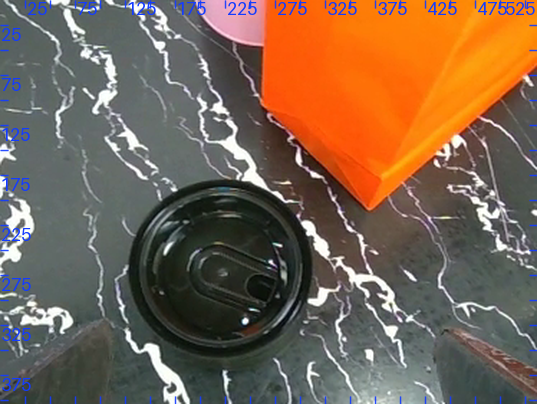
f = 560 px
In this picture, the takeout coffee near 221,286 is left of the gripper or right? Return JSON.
{"value": "left"}
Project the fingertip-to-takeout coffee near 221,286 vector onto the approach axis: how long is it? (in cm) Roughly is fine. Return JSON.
{"value_cm": 10}
